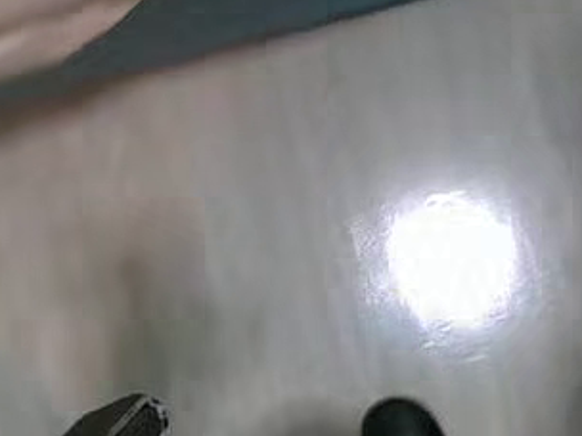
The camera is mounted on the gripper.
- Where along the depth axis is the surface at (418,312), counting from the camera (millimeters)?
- about 623 millimeters
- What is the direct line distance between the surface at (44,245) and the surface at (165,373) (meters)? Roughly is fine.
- about 0.14 meters
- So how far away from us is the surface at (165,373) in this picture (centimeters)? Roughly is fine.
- about 64 centimeters
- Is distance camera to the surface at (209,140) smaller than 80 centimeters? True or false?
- true
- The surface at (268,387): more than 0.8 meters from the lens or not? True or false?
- false
